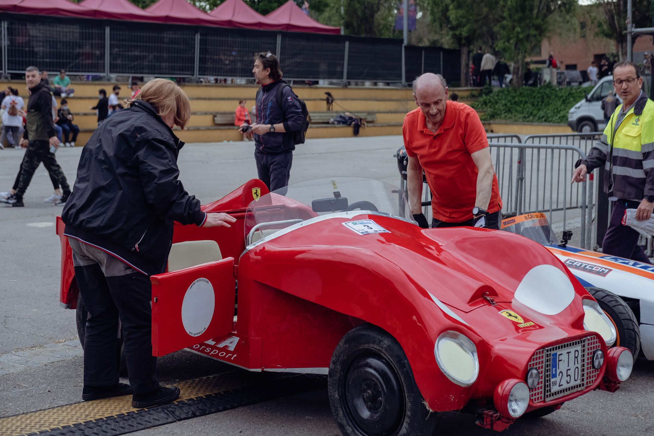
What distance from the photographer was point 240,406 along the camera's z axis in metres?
3.88

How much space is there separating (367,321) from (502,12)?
30.6 metres

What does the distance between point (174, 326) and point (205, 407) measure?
631 mm

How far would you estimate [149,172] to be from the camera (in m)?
3.62

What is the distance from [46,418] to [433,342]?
6.90 ft

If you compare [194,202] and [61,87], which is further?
[61,87]

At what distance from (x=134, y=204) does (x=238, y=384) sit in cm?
129

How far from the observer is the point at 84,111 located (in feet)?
70.8

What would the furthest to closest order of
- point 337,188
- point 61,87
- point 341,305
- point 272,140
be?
1. point 61,87
2. point 272,140
3. point 337,188
4. point 341,305

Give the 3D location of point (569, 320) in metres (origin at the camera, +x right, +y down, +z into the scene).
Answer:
(1.10, 0.47, 3.26)

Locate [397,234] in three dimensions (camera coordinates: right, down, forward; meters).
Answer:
(0.36, 0.08, 3.62)

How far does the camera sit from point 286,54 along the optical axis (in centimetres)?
2603

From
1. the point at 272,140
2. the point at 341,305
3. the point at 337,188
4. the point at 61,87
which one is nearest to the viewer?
the point at 341,305

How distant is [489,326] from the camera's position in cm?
301

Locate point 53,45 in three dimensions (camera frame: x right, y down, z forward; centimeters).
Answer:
(-812, -512, 2132)

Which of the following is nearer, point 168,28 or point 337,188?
point 337,188

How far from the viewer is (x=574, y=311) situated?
3.33m

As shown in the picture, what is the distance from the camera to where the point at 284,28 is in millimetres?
28327

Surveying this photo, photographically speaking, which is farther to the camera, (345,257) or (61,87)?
(61,87)

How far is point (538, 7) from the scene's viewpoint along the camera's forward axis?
3002 cm

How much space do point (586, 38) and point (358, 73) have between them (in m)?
19.0

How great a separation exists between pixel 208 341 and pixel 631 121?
343 centimetres

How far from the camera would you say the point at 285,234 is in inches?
147
